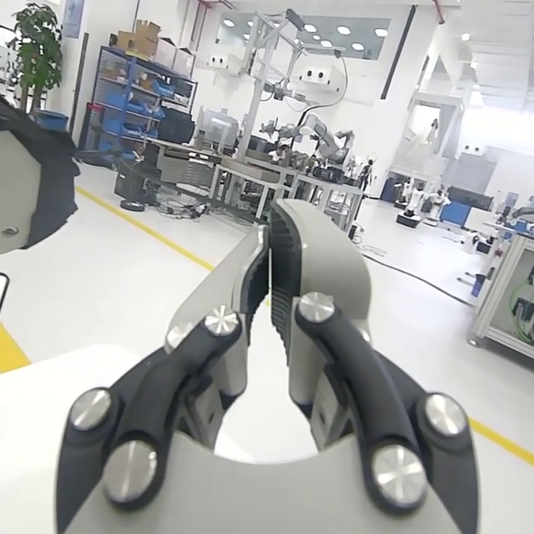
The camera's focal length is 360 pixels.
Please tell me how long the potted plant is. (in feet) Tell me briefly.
Best guess, 4.0 ft.
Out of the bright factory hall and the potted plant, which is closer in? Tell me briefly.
The potted plant, I think.
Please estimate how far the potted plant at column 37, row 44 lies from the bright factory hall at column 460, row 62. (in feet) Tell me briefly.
Roughly 22.8 ft in a straight line.
